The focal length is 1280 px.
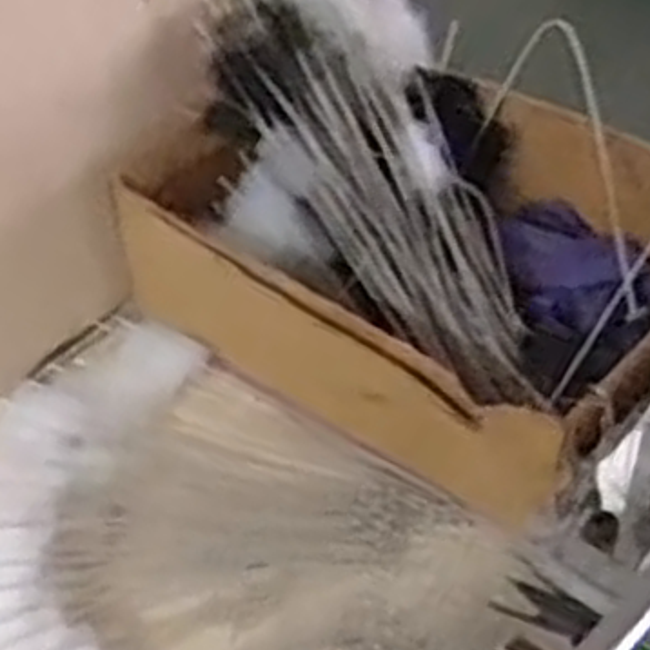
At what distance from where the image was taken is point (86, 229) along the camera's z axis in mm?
684

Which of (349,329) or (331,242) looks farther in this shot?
(331,242)

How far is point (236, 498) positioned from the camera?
64.5 cm

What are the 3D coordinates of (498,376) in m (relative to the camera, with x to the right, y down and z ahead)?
(0.084, 0.026, 0.636)

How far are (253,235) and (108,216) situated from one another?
8.1 cm

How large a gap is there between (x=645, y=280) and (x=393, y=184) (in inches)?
5.60

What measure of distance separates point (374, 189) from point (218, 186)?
0.325ft

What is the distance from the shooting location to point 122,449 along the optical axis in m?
0.654

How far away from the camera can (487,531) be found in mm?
619

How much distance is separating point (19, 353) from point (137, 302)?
73mm

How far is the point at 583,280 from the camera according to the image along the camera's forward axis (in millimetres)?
675

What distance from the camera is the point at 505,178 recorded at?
75.6 centimetres

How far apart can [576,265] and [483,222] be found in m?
0.052

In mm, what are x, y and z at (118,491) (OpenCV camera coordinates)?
(-103, 83, 631)

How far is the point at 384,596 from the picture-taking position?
59.6 centimetres

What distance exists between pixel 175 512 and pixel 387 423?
4.54 inches

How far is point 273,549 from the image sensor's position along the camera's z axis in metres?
0.621

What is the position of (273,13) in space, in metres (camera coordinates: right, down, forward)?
(-0.028, -0.161, 0.691)

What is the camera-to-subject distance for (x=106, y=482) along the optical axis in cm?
63.0

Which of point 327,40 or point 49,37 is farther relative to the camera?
point 327,40
